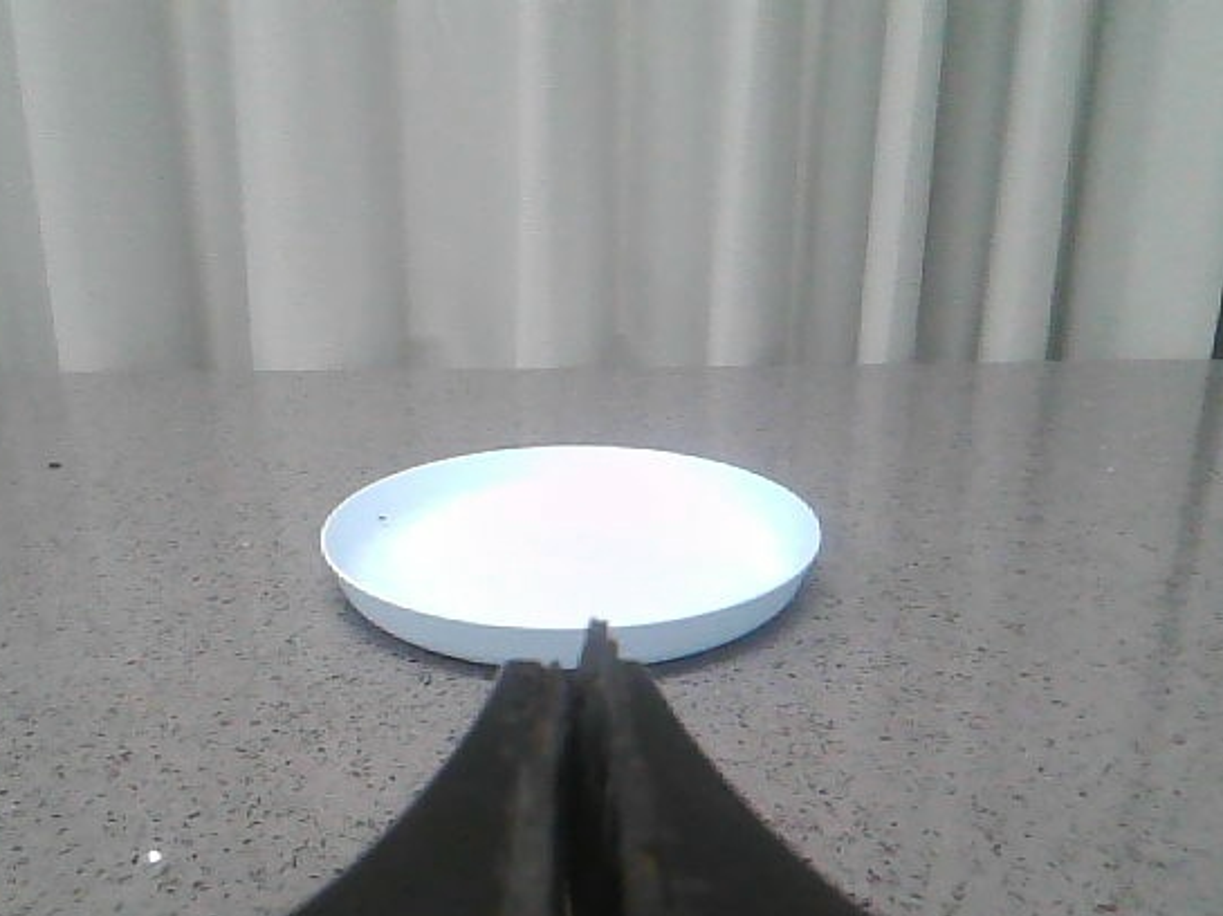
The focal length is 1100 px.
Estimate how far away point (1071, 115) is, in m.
0.721
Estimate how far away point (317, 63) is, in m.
0.694
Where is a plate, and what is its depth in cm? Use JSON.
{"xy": [573, 546], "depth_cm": 44.4}
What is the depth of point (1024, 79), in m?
0.712
